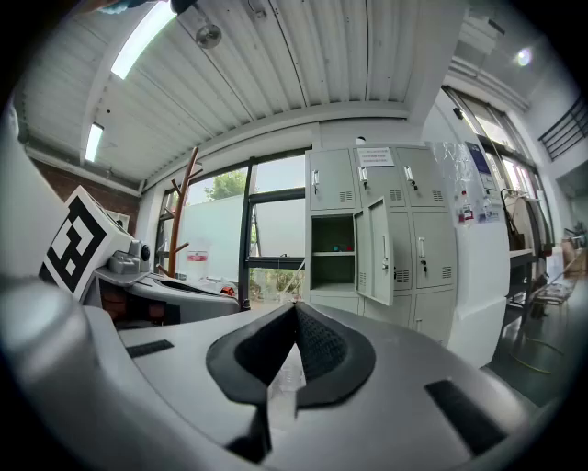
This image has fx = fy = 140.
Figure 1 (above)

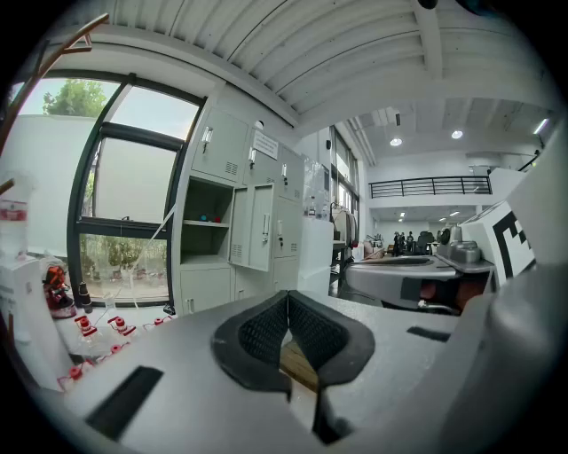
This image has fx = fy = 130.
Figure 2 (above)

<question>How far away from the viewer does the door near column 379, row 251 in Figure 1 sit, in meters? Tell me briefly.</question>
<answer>0.51 meters from the camera.</answer>
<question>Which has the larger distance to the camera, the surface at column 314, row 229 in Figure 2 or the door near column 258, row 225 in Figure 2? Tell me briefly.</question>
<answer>The surface at column 314, row 229 in Figure 2 is the farther one.</answer>
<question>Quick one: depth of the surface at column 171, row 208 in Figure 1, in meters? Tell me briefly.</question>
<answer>Looks like 2.52 meters.</answer>
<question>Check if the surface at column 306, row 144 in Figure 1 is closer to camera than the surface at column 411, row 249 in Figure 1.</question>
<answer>no</answer>
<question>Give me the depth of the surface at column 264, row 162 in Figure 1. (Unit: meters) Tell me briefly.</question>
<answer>Estimated at 1.94 meters.</answer>
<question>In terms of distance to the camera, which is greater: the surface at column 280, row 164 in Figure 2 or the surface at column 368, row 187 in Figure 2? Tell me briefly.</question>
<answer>The surface at column 368, row 187 in Figure 2 is the more distant one.</answer>
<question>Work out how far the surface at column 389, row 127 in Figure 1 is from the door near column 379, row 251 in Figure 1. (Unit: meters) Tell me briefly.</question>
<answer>Somewhere around 1.62 meters.</answer>
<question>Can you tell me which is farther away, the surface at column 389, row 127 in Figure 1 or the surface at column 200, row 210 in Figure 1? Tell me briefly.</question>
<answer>That would be the surface at column 200, row 210 in Figure 1.</answer>
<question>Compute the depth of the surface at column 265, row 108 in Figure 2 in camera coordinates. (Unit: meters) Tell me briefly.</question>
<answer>That's 1.39 meters.</answer>
